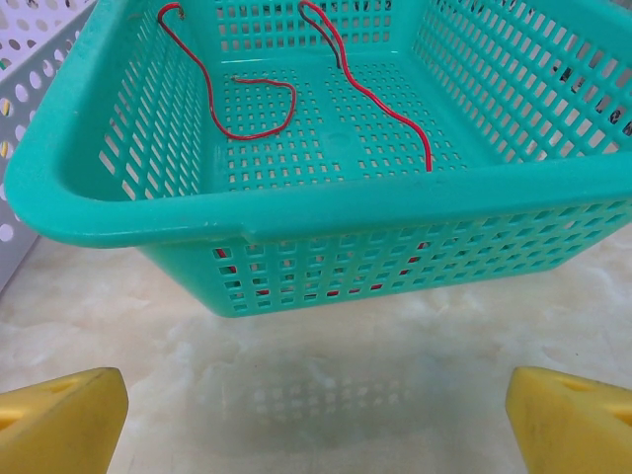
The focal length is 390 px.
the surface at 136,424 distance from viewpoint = 15.9 cm.
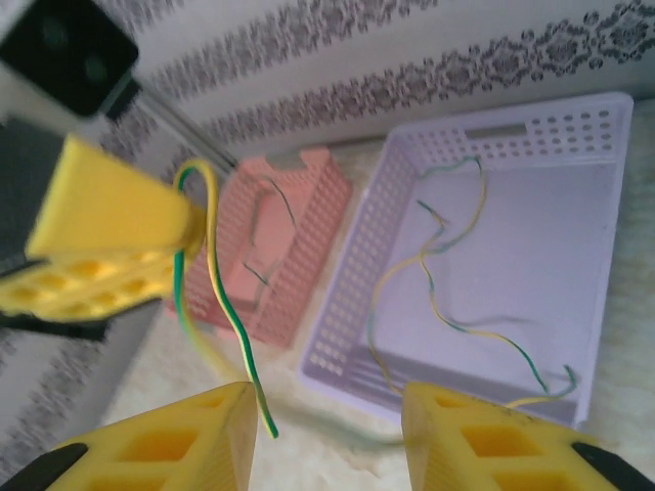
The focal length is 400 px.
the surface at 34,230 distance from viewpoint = 10.1 cm.
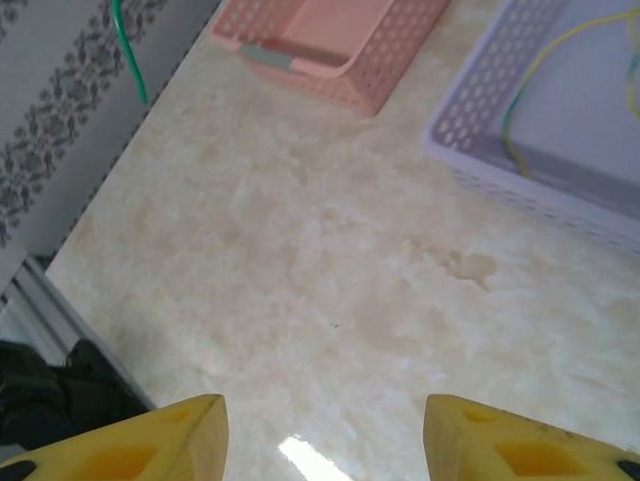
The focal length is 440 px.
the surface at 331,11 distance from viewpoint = 52.8 cm.
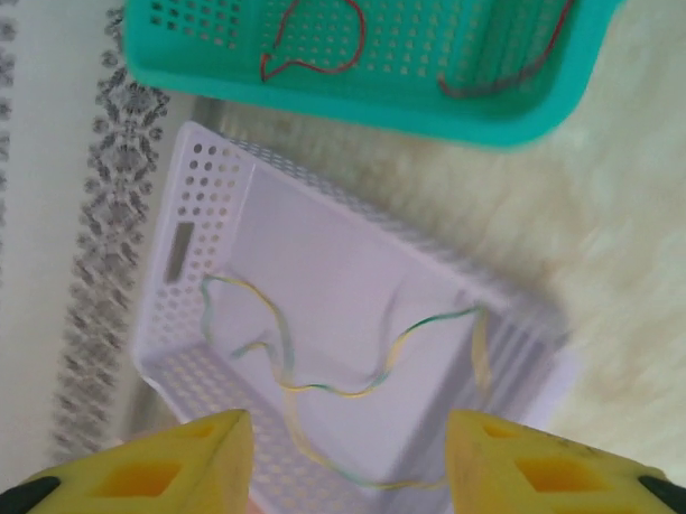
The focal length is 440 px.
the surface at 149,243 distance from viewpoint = 51.2 cm.
